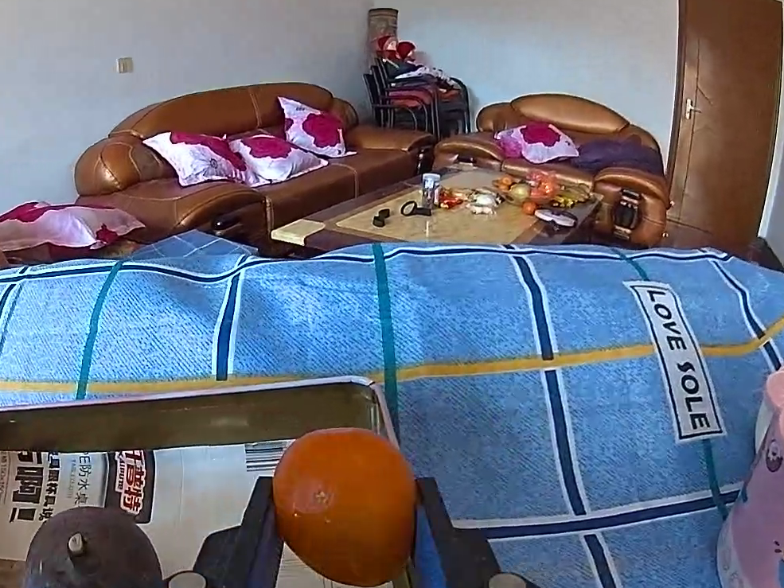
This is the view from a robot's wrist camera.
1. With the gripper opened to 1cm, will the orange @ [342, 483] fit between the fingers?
no
